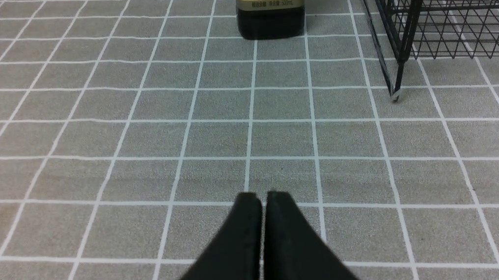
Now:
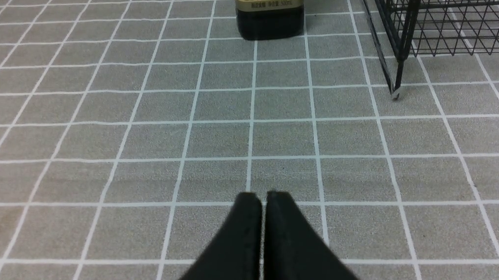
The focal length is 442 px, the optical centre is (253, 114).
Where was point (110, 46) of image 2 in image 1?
[109, 43]
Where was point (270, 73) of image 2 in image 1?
[269, 73]
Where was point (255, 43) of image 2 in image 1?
[255, 42]
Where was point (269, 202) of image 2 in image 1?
on the gripper
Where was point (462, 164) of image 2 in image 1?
[461, 167]
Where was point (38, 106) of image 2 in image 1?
[35, 102]
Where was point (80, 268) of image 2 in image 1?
[76, 267]
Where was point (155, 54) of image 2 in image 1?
[154, 52]
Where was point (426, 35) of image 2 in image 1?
[426, 37]
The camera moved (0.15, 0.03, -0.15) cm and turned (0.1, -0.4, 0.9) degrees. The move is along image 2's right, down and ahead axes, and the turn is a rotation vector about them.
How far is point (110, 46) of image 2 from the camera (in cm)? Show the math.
In image 1: (109, 43)
Lens distortion: small
Corrected for the turn = (109, 43) rotated by (-0.1, 0.4, -0.9) degrees = (111, 46)
Disparity in x = 111 - 110 = 1 px, too small to triangulate
Depth ≈ 42.9 cm
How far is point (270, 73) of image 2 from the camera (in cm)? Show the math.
In image 1: (269, 73)
Lens distortion: small
Corrected for the turn = (269, 73) rotated by (-0.1, 0.4, -0.9) degrees = (271, 73)
Disparity in x = 271 - 270 = 1 px, too small to triangulate
Depth ≈ 38.5 cm
